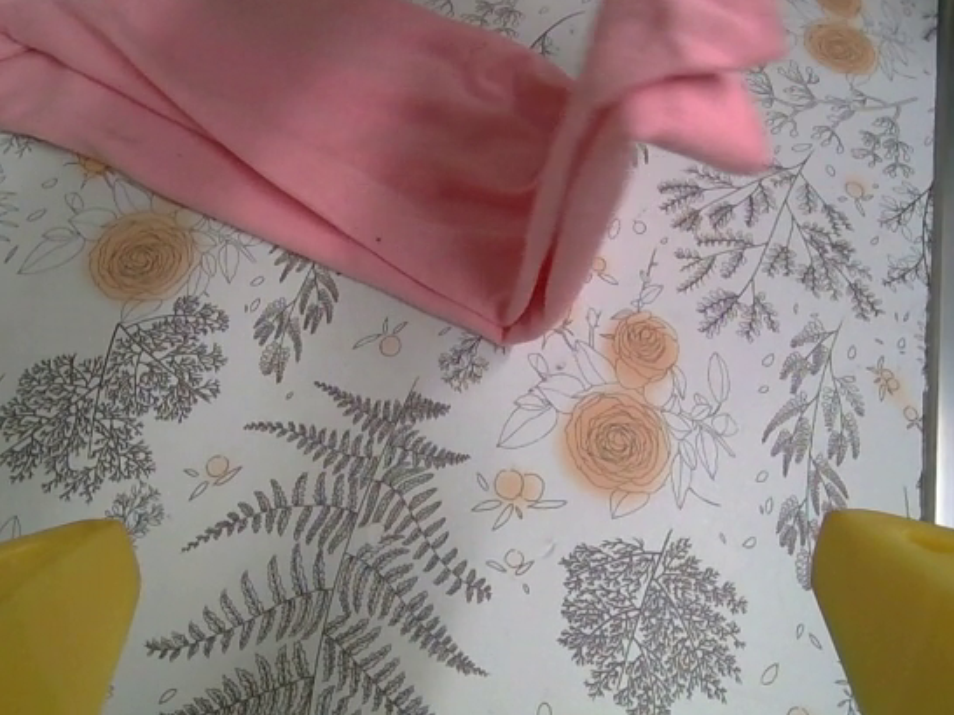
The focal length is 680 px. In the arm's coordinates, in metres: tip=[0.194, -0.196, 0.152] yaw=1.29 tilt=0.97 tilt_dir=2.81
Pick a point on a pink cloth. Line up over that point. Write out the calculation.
Pink cloth: pixel (371, 131)
Where the gripper would land: (439, 625)
Offset right in the picture ≈ -0.031 m
Offset up in the picture ≈ 0.195 m
Picture right, in the arm's axes = (cos(yaw), sin(yaw)) = (cos(1.29), sin(1.29)) = (0.277, 0.961)
Picture up, in the arm's axes = (-sin(yaw), cos(yaw)) = (-0.961, 0.277)
Move = offset right × picture right + offset up × picture up = -0.031 × (0.277, 0.961) + 0.195 × (-0.961, 0.277) = (-0.196, 0.024) m
New position = tip + move = (0.194, -0.196) + (-0.196, 0.024) = (-0.002, -0.172) m
Distance to move = √((-0.196)² + 0.024²) = 0.197 m
Lined up before the move (within 0.02 m)? 0.197 ≥ 0.02, so no
